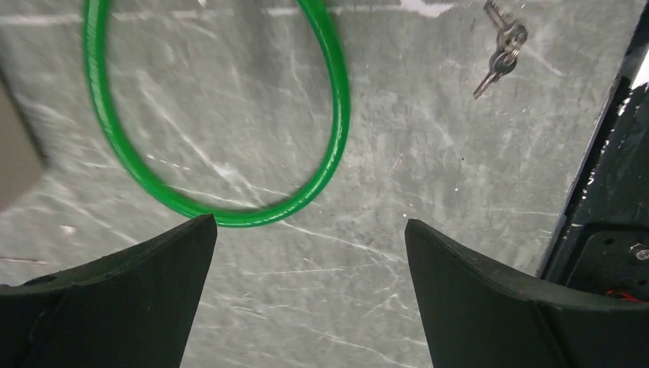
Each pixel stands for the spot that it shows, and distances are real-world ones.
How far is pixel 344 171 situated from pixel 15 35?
24.8cm

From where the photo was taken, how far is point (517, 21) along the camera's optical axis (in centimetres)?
19.1

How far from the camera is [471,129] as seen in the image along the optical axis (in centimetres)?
22.6

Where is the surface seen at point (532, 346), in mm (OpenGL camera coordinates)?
(38, -29, -60)

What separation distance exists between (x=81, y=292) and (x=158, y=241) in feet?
0.13

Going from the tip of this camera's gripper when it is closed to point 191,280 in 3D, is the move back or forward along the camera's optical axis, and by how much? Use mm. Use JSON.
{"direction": "back", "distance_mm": 25}

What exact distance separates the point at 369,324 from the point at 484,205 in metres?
0.17

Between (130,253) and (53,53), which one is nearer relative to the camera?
(130,253)

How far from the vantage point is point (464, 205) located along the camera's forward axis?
0.26 m

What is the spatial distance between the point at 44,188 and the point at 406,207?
318 millimetres

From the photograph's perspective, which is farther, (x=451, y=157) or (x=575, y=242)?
(x=575, y=242)

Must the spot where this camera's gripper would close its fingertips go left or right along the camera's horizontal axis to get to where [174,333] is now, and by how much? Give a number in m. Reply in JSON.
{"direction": "left", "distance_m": 0.044}

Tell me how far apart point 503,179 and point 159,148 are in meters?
0.26

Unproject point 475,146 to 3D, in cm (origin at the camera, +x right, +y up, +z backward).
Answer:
(10.7, 2.8, -23.3)

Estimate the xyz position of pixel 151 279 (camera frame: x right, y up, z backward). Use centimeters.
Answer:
(-5.0, -2.7, -9.5)

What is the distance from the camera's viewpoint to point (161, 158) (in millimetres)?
264

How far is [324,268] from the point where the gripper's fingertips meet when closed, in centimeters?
16.9

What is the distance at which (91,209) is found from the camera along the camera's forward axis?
0.986 ft

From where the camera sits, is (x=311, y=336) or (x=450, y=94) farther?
(x=311, y=336)

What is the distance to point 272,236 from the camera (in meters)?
0.29

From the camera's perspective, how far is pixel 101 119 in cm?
24.3

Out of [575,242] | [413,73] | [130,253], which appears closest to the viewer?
[130,253]

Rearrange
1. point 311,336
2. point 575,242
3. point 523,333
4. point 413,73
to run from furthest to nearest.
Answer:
point 311,336
point 575,242
point 413,73
point 523,333

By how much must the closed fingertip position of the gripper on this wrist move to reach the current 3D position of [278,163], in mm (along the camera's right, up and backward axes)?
(-29, 35, -106)

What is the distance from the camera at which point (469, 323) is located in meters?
0.09

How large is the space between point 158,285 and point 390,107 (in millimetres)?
178

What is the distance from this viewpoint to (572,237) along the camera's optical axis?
26.1 cm
